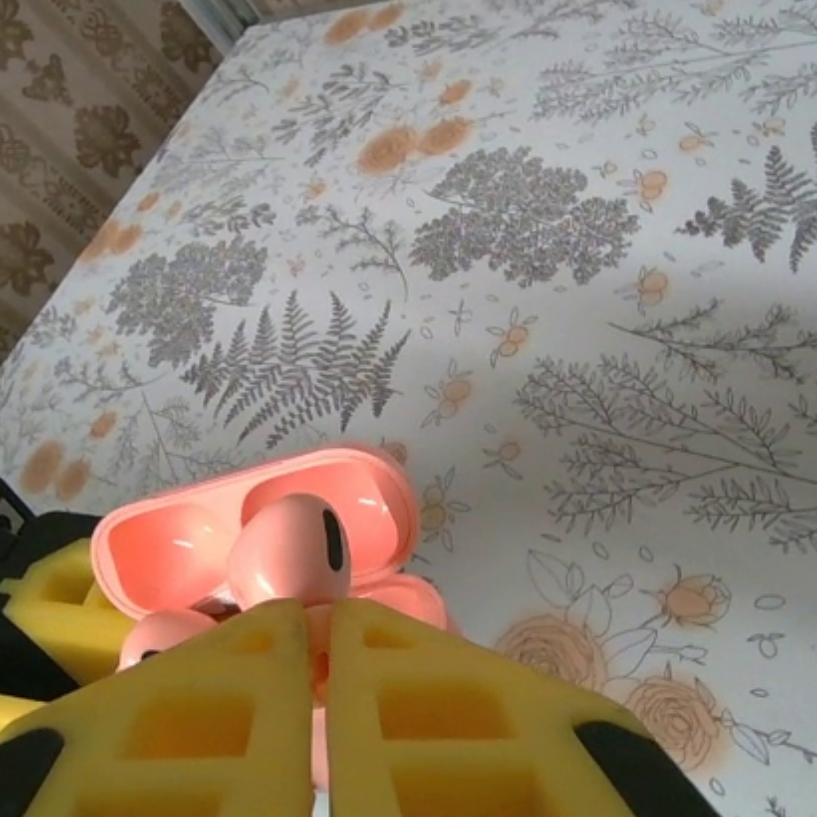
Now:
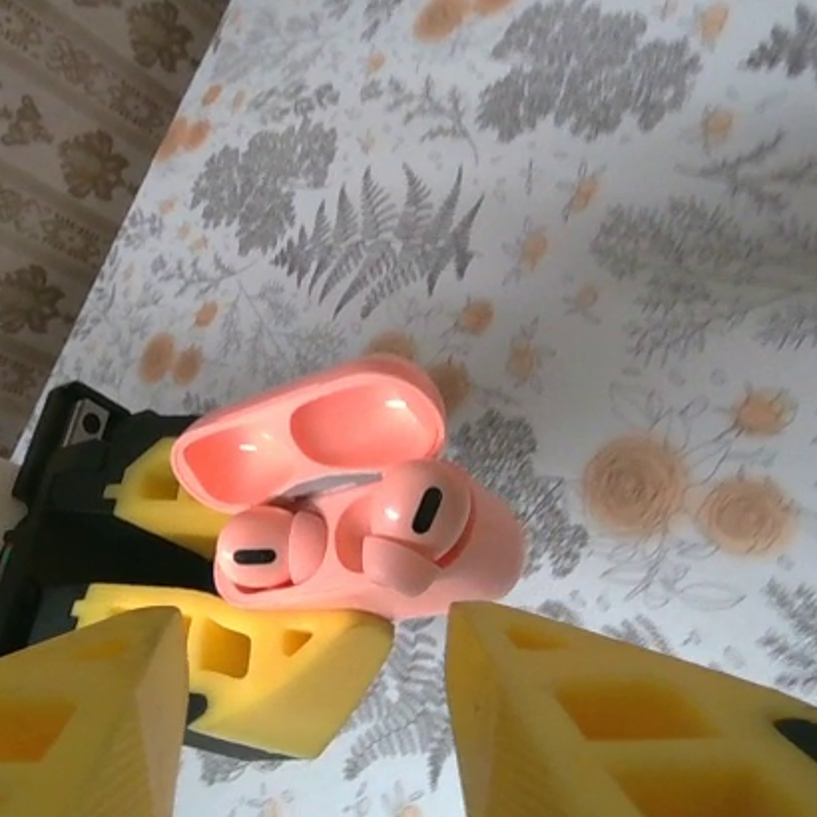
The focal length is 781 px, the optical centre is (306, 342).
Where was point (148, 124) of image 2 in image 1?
[80, 224]
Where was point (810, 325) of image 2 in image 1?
[745, 506]
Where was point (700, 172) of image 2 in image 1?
[634, 331]
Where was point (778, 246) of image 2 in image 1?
[712, 416]
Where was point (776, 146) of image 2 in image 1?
[711, 313]
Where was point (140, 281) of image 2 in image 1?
[40, 382]
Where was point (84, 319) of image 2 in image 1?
out of view
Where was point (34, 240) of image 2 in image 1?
out of view
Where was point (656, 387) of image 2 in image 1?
[578, 559]
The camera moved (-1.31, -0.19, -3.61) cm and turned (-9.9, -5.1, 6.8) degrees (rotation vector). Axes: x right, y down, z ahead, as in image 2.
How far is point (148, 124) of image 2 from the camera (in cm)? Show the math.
In image 1: (80, 224)
Lens distortion: small
With the camera's turn undone = (80, 224) rotated by (9.9, 5.1, -6.8) degrees = (126, 110)
Shift in x = 126 − 148 = -22 px
Pixels from centre = 126 − 306 = -180 px
Depth = (focal length × move right − pixels from centre × move ahead) / shift = (781 × (-1.31) − (-180) × (-3.61)) / (-22) = (-1023.11 − 649.8) / (-22) = -1672.91 / (-22) = 76.0 cm
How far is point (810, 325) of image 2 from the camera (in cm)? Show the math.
In image 1: (745, 506)
Lens distortion: small
With the camera's turn undone = (745, 506) rotated by (9.9, 5.1, -6.8) degrees = (843, 315)
Shift in x = 843 − 810 = 33 px
Pixels from centre = 843 − 306 = 537 px
Depth = (focal length × move right − pixels from centre × move ahead) / shift = (781 × (-1.31) − 537 × (-3.61)) / 33 = (-1023.11 − (-1938.57)) / 33 = 915.46 / 33 = 27.7 cm
